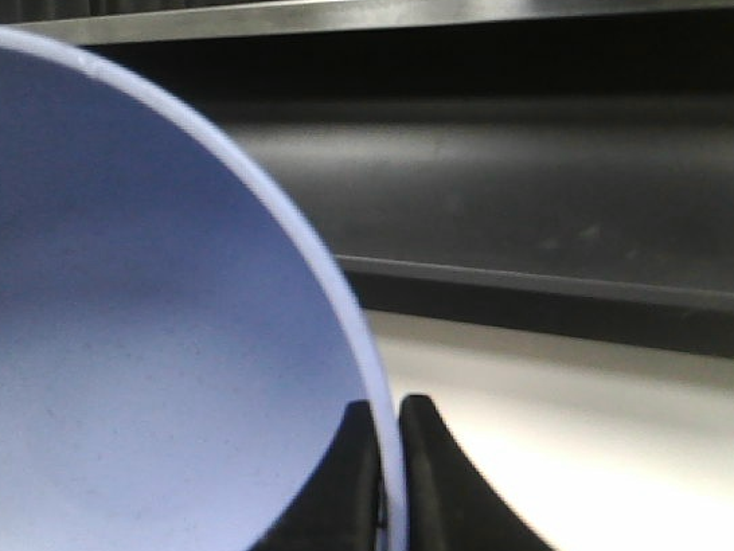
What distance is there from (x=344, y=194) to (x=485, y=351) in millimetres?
112

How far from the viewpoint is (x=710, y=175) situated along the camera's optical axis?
26.2cm

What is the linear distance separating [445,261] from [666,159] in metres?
0.102

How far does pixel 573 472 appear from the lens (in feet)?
1.082

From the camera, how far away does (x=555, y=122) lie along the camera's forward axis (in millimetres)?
292

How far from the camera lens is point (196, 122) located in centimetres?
10.1

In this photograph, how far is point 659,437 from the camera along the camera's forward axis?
12.24 inches

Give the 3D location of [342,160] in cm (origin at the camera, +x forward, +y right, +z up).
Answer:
(33.9, -1.3, 5.9)

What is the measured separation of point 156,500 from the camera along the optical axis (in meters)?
0.150

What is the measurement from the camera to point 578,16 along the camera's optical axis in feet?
0.813

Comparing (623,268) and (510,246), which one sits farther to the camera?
(510,246)

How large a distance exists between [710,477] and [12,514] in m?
0.284

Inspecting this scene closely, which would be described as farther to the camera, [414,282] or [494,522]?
[414,282]

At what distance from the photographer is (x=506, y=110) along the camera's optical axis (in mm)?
303

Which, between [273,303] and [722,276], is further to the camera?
[722,276]

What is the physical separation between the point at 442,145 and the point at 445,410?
0.473 feet

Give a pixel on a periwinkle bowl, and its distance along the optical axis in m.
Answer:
[135, 363], 0.149 m

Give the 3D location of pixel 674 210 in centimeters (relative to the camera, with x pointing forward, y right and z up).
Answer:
(26.5, 12.6, 2.7)
